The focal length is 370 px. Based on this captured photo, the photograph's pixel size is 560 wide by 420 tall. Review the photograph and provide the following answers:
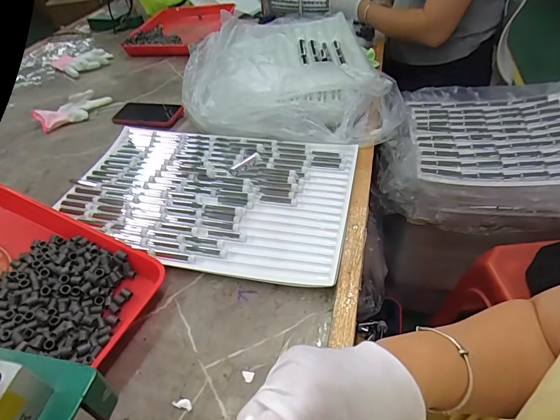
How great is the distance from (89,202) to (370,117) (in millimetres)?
536

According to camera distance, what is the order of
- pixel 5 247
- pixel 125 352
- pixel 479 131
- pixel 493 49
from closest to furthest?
pixel 125 352
pixel 5 247
pixel 479 131
pixel 493 49

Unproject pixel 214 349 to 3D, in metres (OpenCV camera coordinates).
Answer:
(-0.081, 0.171, 0.455)

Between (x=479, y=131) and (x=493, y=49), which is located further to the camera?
(x=493, y=49)

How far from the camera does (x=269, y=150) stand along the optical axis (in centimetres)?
70.8

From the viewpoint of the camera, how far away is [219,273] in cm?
51.3

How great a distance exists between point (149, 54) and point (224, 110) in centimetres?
55.7

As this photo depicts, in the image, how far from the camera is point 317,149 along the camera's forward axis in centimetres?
70.1

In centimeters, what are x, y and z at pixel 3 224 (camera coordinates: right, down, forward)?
(-42.4, 2.2, 56.6)

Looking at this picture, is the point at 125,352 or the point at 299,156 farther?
the point at 299,156

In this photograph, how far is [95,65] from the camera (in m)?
1.09

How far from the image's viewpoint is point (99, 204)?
63.0 centimetres

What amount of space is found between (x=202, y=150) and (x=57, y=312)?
1.221 ft

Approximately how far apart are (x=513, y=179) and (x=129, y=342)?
0.76 meters

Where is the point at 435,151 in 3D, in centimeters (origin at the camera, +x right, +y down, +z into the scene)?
(34.3, -12.9, 81.6)

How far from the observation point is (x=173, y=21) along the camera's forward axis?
133.6cm

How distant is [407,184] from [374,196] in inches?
3.00

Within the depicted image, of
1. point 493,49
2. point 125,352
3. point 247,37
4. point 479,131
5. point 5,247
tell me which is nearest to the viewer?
point 125,352

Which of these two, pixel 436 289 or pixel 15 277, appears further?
pixel 436 289

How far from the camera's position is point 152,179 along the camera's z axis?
667mm

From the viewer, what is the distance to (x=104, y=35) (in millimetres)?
1358

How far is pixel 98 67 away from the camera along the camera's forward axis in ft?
3.60

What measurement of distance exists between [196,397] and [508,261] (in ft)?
2.08
